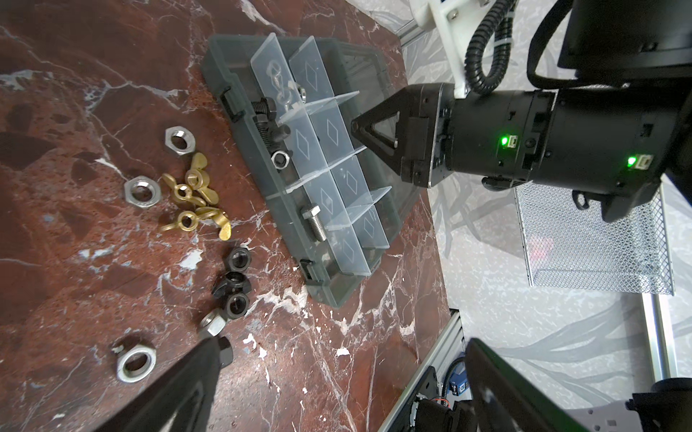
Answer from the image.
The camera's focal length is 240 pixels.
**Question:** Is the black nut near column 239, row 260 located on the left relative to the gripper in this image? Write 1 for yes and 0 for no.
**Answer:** 1

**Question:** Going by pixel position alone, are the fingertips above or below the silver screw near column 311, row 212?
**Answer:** Below.

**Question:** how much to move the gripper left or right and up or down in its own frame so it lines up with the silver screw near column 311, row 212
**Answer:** 1.5 in left; 1.9 in down.

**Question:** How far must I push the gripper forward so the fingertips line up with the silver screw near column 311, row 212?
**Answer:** ~8.6 in.

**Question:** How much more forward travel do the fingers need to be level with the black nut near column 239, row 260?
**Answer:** ~5.9 in.

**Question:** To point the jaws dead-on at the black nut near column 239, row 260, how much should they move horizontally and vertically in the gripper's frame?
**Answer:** 4.3 in left; 2.7 in down.

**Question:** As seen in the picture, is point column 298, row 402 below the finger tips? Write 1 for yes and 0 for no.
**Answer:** 1.

